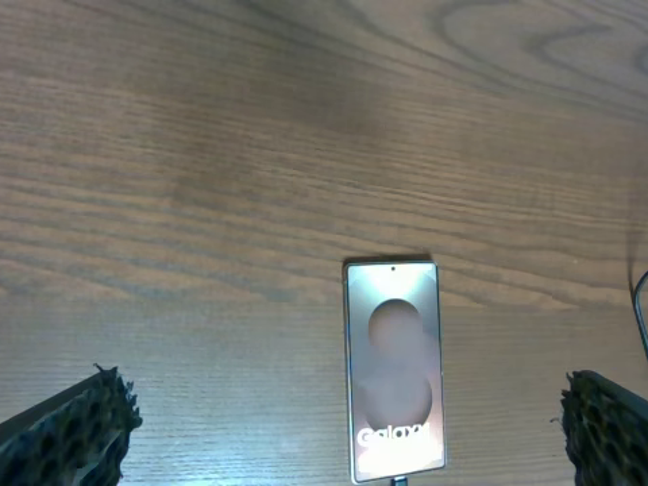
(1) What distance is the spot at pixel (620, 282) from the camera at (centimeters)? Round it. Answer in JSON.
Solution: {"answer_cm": 41}
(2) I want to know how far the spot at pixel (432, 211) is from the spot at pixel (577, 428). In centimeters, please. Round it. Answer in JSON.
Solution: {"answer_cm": 28}
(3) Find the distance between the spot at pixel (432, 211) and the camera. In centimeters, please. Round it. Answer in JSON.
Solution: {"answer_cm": 36}
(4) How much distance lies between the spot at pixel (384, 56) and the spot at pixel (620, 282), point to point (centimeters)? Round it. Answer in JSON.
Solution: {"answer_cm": 31}
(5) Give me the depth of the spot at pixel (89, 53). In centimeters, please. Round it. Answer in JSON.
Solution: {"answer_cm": 30}
